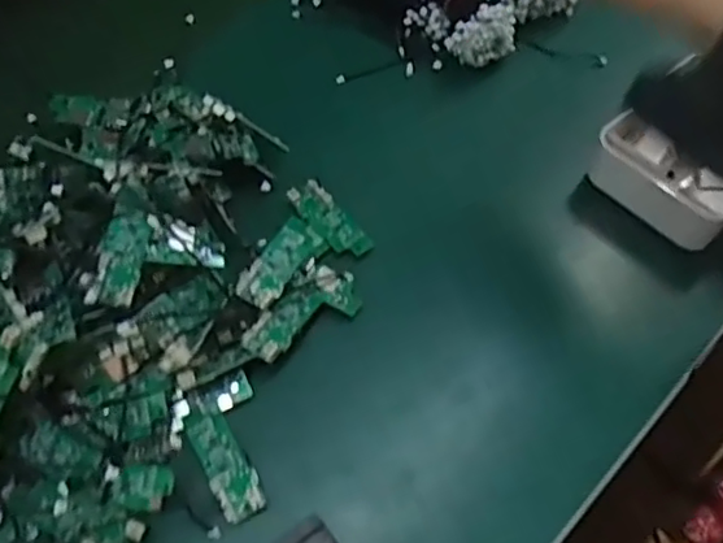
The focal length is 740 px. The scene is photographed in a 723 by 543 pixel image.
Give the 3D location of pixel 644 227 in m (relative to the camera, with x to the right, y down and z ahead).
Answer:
(0.195, -0.030, 0.506)

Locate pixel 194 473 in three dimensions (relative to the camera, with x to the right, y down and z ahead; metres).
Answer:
(-0.094, 0.114, 0.414)

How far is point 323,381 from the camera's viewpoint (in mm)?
450

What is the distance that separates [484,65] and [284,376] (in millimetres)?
296

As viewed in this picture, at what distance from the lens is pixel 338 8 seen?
61.3 centimetres

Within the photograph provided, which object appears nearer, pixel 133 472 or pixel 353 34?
pixel 133 472

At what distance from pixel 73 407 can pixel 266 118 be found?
0.846 feet

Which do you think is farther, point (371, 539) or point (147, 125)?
point (147, 125)

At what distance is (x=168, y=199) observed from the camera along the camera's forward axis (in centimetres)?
44.6

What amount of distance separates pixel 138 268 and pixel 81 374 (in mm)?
67

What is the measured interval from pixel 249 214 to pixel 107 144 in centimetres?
10.5

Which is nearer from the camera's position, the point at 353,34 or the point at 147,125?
the point at 147,125

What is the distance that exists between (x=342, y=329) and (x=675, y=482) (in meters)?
0.460

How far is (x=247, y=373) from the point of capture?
446 mm

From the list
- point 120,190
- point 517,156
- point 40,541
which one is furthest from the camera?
point 517,156

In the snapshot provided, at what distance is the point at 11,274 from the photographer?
1.272ft

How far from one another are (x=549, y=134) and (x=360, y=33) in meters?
0.173

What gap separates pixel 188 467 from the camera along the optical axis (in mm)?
415

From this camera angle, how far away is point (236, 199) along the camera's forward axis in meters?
0.516

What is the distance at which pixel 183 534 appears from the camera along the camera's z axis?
40.2 cm

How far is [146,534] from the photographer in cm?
39.6

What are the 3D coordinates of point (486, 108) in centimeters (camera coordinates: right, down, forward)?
(9.7, -12.7, 57.2)

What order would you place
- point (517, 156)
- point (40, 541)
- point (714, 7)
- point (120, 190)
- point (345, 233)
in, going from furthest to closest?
point (517, 156), point (345, 233), point (120, 190), point (40, 541), point (714, 7)
